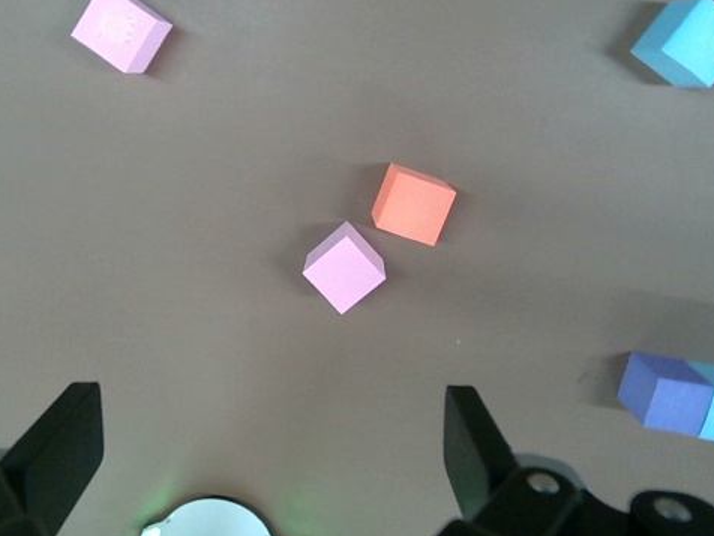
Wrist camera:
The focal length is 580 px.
If a robot asked for the leftmost of the purple block at (662, 391) and the pink block at (119, 27) picked the purple block at (662, 391), did it make a mistake?

yes

If something struck the purple block at (662, 391) on its left as seen in the photo, would the purple block at (662, 391) move toward the middle or the edge of the frame?

the edge

Hauling the orange block at (413, 206) over to the pink block at (119, 27), which side of the orange block at (413, 206) is the leading side, left or right?

left

Sorting the orange block at (413, 206) and the pink block at (119, 27) by pixel row counted from the top, largest first, which ends up first in the list: the pink block at (119, 27) or the orange block at (413, 206)?

the orange block

